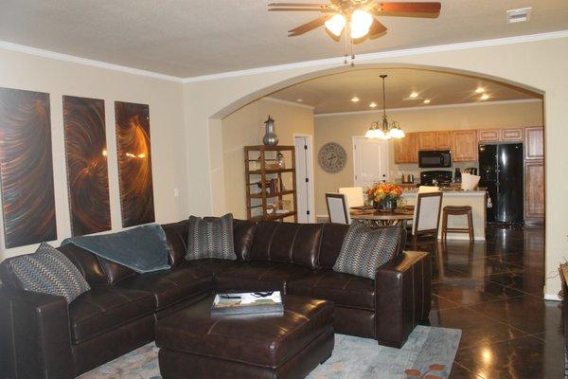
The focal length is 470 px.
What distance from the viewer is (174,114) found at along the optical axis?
6.15 meters

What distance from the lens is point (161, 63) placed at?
522 centimetres

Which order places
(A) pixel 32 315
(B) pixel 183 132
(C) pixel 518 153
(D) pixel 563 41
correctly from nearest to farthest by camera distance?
1. (A) pixel 32 315
2. (D) pixel 563 41
3. (B) pixel 183 132
4. (C) pixel 518 153

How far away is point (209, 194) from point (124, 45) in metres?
2.41

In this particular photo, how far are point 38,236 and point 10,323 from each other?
1.39m

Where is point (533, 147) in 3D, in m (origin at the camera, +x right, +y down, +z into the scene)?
(5.09, -0.86, 9.61)

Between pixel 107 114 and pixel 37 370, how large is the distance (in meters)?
2.92

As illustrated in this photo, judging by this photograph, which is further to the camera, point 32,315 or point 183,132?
point 183,132

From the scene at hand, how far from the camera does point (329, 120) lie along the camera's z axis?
11484 mm

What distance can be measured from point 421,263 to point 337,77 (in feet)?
11.6

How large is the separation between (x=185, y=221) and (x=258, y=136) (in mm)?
2823

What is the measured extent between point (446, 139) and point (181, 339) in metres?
8.56

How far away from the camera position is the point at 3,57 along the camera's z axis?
4.14m

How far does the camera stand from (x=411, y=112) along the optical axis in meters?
10.8

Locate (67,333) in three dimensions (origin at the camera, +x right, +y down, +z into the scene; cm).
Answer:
(-146, 97, 317)

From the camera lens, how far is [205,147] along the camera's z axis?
627 centimetres

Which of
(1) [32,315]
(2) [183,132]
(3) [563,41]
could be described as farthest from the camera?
(2) [183,132]

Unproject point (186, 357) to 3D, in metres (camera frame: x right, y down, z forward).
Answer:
(-0.63, 1.09, 3.05)

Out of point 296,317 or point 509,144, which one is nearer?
point 296,317

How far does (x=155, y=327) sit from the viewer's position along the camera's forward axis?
10.5ft

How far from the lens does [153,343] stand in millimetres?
3893

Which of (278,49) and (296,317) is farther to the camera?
(278,49)

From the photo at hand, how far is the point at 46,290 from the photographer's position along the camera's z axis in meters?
3.40
